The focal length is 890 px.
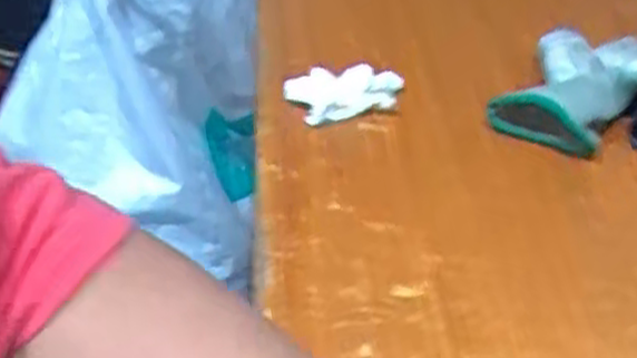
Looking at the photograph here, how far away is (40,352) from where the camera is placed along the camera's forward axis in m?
0.267

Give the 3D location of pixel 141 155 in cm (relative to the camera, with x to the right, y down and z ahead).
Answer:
(-16.6, -2.2, 83.4)

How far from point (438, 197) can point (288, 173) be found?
87 millimetres

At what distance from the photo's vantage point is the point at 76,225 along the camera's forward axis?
28.4 cm

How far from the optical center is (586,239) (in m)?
0.481

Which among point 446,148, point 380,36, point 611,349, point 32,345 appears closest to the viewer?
point 32,345

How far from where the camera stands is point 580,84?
1.795 feet

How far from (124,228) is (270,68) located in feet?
1.813

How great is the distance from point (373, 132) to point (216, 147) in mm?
341

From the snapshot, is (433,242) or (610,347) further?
(433,242)

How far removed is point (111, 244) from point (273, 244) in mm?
176

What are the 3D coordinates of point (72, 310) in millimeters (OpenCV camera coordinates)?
(-76, 40, 272)

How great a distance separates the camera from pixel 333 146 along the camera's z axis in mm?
540

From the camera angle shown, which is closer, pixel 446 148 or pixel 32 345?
pixel 32 345

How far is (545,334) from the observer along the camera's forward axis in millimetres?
409

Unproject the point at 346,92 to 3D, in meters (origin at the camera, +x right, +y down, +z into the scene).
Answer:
(0.019, -0.057, 0.583)

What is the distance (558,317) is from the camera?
42.1 centimetres

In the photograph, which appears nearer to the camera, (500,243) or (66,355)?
(66,355)

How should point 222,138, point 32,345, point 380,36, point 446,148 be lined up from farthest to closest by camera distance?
point 380,36 > point 222,138 > point 446,148 > point 32,345

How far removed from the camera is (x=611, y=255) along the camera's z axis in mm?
467

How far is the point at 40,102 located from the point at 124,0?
127 millimetres

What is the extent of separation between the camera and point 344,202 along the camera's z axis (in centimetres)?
49.4

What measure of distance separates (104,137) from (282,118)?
0.295 meters
